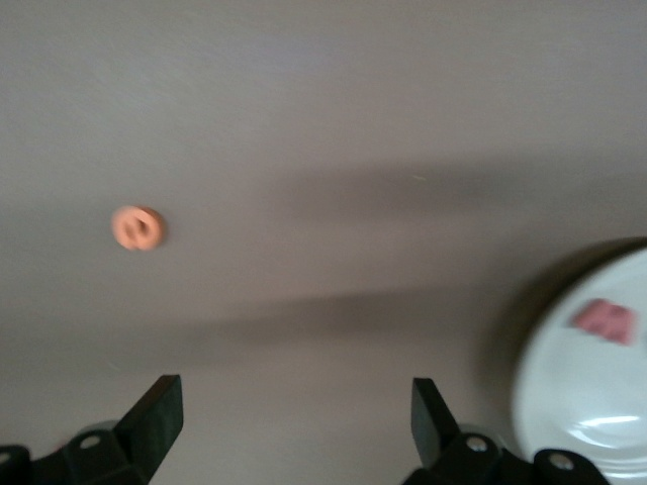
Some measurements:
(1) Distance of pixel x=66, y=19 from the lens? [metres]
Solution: 0.209
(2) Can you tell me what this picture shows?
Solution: A gripper's two black jaws reach in over a plain greyish surface holding a small rounded orange piece and, at the right edge, a white round dish with a pinkish-red piece in it.
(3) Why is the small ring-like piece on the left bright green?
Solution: It isn't green; the small piece on the left is orange.
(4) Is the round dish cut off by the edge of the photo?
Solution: Yes, the dish runs out of view on the right side.
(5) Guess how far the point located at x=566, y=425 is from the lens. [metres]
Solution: 0.274
